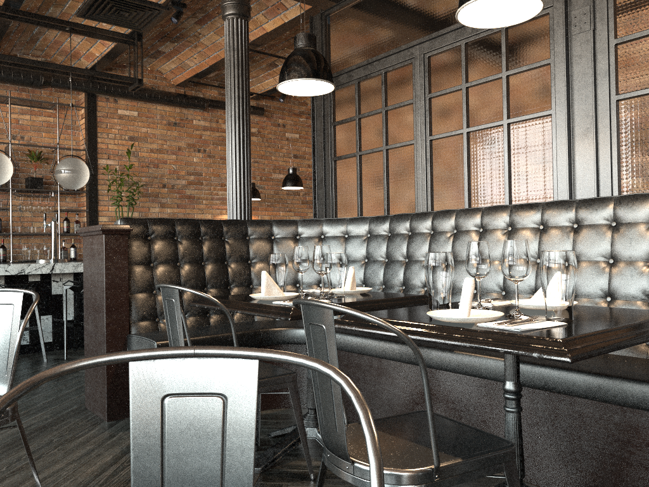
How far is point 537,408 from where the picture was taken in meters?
2.29

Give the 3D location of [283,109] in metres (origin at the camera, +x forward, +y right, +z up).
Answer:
(9.67, -0.70, 2.31)

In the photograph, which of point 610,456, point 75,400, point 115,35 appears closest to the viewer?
point 610,456

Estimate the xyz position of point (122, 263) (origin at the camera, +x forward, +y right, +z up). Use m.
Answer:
(3.35, -1.21, -0.12)

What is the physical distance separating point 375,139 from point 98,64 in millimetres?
4734

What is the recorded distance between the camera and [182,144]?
27.9 ft

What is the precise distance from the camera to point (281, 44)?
7405mm

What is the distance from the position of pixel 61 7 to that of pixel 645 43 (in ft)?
19.0

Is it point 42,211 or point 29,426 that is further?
point 42,211

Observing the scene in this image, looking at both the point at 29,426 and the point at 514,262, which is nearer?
the point at 514,262

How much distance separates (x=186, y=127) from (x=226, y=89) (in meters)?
4.24

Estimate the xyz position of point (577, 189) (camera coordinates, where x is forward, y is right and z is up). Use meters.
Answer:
(3.19, 1.43, 0.30)

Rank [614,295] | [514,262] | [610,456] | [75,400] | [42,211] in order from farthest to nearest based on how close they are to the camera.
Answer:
[42,211]
[75,400]
[614,295]
[610,456]
[514,262]

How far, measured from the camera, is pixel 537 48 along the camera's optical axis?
11.1 ft

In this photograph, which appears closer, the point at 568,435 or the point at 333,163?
the point at 568,435

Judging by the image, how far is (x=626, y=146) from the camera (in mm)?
2984

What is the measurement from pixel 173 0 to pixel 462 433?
5.32 m

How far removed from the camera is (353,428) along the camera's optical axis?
163cm

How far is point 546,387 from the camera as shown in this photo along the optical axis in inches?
87.9

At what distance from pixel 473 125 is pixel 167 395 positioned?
11.1ft

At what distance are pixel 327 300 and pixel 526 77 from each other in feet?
6.69

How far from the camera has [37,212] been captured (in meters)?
7.33

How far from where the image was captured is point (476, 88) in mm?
3720
